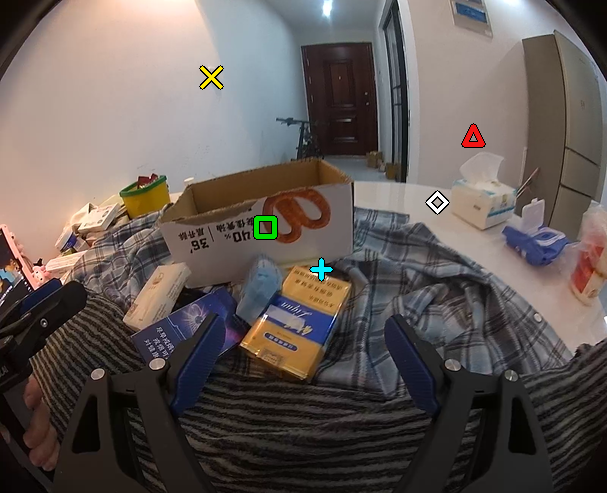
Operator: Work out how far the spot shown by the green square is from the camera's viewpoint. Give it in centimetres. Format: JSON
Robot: {"estimate_cm": 23.5}
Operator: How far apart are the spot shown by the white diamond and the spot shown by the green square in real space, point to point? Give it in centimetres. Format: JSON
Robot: {"estimate_cm": 37.7}
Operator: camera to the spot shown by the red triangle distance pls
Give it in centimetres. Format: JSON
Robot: {"estimate_cm": 110.6}
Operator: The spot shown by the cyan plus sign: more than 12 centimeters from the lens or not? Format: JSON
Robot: {"estimate": true}
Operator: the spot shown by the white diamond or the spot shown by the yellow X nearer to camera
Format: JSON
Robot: {"estimate": "spot shown by the white diamond"}
